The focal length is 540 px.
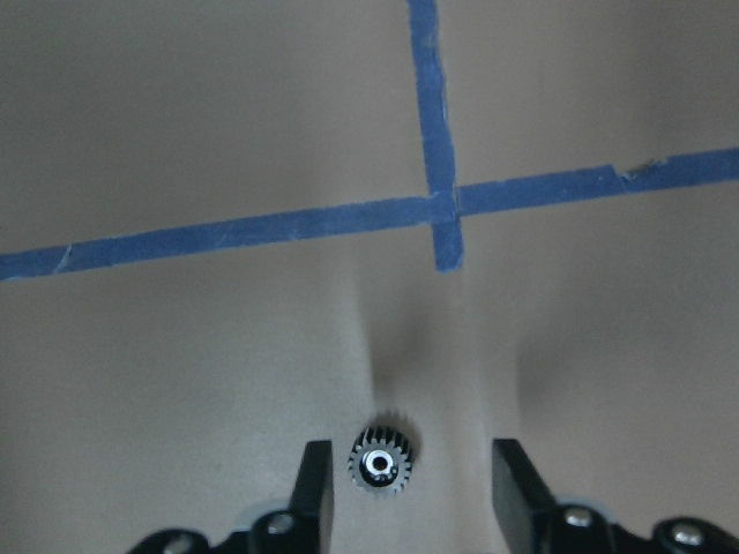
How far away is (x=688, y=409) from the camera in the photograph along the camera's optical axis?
0.582ft

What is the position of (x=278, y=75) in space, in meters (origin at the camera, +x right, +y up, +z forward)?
(-0.032, 0.068, 0.182)

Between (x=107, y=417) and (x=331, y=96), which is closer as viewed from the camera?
(x=331, y=96)

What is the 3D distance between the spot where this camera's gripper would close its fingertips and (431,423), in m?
0.030

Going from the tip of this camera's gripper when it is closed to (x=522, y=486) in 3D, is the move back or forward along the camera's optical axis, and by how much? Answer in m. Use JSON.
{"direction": "back", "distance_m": 0.034}

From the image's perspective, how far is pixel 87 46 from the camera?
0.189 m

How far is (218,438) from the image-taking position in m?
0.198

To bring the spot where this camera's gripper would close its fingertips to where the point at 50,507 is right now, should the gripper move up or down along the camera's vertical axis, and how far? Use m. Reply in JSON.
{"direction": "down", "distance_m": 0.033}

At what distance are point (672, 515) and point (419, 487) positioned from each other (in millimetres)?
86

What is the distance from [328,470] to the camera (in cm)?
14.2

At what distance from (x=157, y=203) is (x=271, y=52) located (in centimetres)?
6.6

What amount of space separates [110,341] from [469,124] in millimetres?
151

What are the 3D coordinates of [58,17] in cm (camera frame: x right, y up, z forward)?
(-11.1, 9.2, 18.9)

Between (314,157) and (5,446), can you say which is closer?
(314,157)

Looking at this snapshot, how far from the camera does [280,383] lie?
19.3 centimetres

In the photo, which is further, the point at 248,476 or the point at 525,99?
the point at 248,476

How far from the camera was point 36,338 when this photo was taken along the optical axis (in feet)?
0.665

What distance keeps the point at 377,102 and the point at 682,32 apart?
9.8 centimetres

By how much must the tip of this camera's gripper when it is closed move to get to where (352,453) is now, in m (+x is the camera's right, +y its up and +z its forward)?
(-0.018, -0.004, 0.028)

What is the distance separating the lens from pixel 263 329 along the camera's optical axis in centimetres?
19.2

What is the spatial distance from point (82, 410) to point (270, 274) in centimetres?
9.2

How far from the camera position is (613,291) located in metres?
0.176

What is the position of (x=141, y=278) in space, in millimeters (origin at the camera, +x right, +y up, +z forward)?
(-84, -1, 195)

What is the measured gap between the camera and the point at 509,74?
0.173 metres
